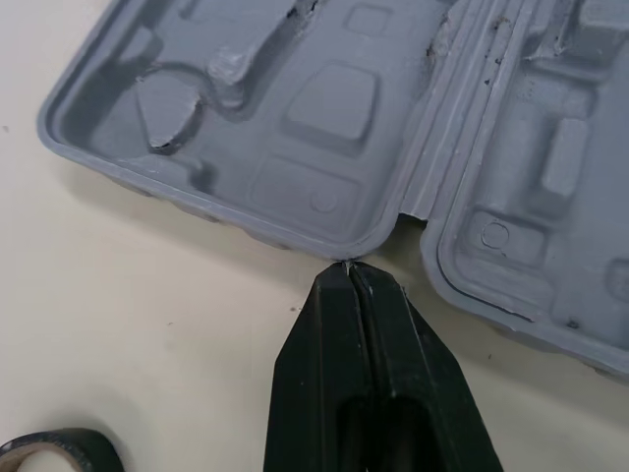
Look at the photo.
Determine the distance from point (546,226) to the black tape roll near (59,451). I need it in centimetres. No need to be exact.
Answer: It comes to 14 centimetres.
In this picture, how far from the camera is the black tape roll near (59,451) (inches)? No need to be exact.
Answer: About 4 inches.
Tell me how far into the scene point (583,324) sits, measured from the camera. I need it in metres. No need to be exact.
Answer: It's 0.09 metres away.
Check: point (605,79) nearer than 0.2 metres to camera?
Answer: yes
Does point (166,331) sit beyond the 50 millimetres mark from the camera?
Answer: yes
